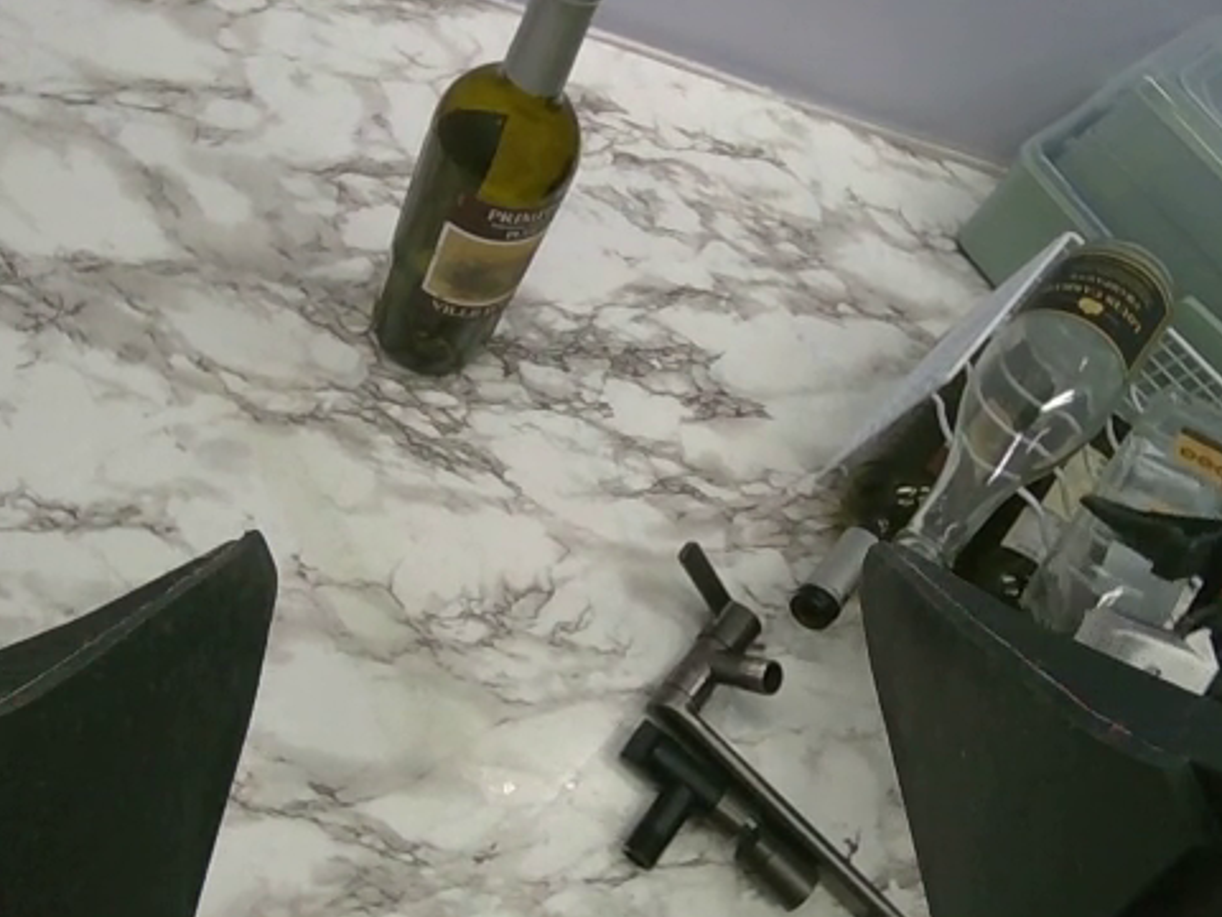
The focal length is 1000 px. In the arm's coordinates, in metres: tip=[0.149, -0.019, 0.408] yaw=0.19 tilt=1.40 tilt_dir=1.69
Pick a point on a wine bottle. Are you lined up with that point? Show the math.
Wine bottle: pixel (492, 171)
Spot straight below the gripper: (287, 858)
Gap right in the picture ≈ 0.032 m
Gap up in the picture ≈ 0.283 m
Picture right, in the arm's axes = (cos(yaw), sin(yaw)) = (cos(0.19), sin(0.19)) = (0.982, 0.189)
Picture up, in the arm's axes = (-sin(yaw), cos(yaw)) = (-0.189, 0.982)
Move = gap right × picture right + gap up × picture up = 0.032 × (0.982, 0.189) + 0.283 × (-0.189, 0.982) = (-0.022, 0.284) m
Target = tip + move = (0.149, -0.019) + (-0.022, 0.284) = (0.127, 0.265) m
Length of the move = √((-0.022)² + 0.284²) = 0.285 m
Lined up (within 0.02 m)? 0.285 ≥ 0.02, so no
